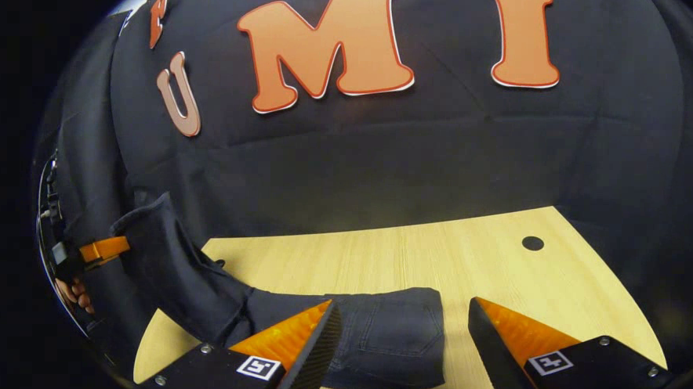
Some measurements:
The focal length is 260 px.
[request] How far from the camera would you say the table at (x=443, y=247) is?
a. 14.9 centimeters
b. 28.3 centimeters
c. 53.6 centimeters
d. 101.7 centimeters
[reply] c.
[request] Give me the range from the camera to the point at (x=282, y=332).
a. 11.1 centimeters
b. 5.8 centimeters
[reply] a.
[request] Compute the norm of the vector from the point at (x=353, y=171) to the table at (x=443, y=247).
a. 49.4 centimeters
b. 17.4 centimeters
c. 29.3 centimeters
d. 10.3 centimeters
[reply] c.
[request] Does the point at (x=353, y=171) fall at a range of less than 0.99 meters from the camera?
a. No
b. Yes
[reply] b.
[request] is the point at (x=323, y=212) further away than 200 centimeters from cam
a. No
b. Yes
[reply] a.
